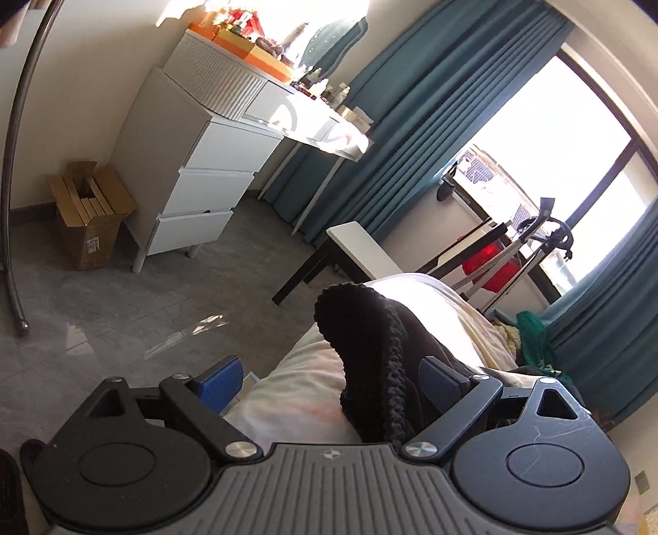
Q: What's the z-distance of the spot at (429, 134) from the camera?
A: 154 cm.
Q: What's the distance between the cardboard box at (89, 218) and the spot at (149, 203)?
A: 21 cm.
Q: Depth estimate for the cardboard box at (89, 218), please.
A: 67 cm.
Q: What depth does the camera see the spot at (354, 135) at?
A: 132 cm.
